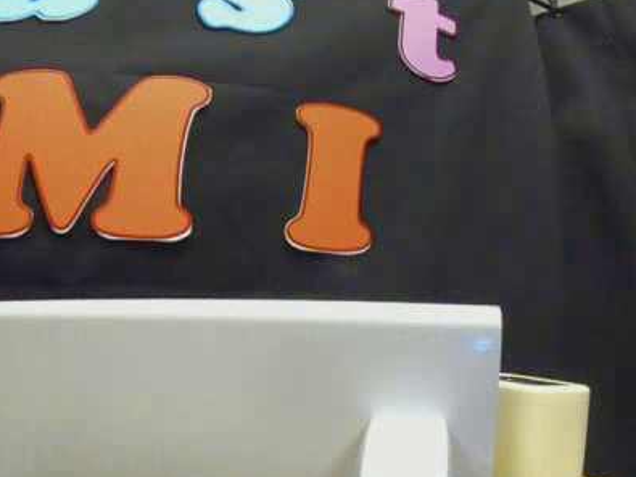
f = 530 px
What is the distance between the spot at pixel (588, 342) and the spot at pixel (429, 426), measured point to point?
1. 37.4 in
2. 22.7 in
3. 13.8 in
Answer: 1
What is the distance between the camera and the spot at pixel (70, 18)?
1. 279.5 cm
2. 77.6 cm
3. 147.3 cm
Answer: 2
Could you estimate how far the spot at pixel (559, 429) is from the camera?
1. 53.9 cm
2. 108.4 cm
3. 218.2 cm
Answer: 1
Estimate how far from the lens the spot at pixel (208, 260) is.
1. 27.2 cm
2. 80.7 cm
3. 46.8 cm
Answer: 2
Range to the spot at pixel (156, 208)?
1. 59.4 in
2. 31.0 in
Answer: 2
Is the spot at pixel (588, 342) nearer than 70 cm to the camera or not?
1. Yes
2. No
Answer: 2
